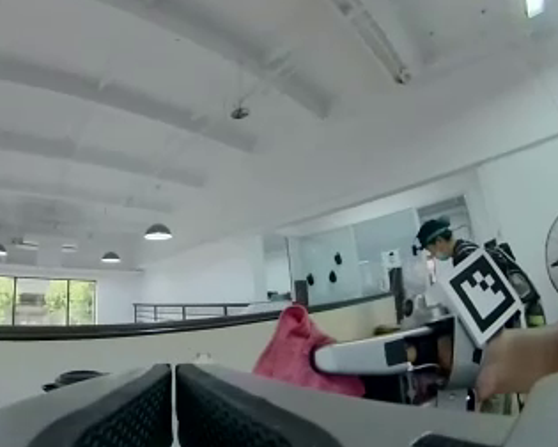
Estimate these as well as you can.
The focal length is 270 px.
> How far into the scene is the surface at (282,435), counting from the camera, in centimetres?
Approximately 6.0 centimetres.
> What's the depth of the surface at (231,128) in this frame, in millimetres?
Depth: 4093 millimetres.
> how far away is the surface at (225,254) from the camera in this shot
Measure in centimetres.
518.3 centimetres from the camera.
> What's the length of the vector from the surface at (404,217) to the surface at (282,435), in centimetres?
Around 531.4 centimetres.
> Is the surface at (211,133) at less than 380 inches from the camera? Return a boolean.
True
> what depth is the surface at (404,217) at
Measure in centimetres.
About 490.0 centimetres.
